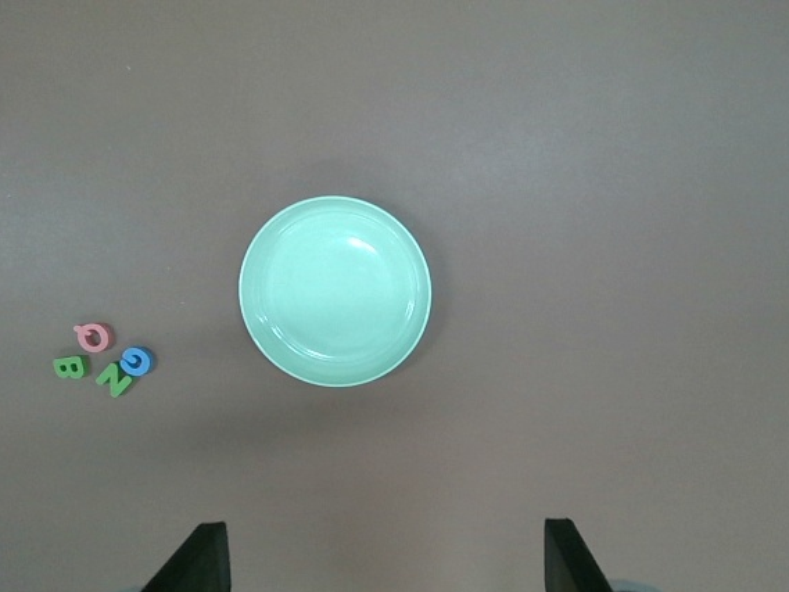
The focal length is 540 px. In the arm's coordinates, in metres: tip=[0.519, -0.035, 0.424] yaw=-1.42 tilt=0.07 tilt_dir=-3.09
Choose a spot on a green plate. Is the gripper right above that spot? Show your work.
Green plate: at (334, 289)
Where the gripper would land: (410, 319)
Offset right in the picture ≈ -0.081 m
Offset up in the picture ≈ 0.034 m
Picture right, in the arm's axes = (cos(yaw), sin(yaw)) = (cos(-1.42), sin(-1.42)) = (0.150, -0.989)
Picture up, in the arm's axes = (-sin(yaw), cos(yaw)) = (0.989, 0.150)
Move = offset right × picture right + offset up × picture up = -0.081 × (0.150, -0.989) + 0.034 × (0.989, 0.150) = (0.021, 0.085) m
Target = tip + move = (0.519, -0.035) + (0.021, 0.085) = (0.540, 0.050) m
Length of the move = √(0.021² + 0.085²) = 0.088 m
Lined up (within 0.02 m)? 0.088 ≥ 0.02, so no
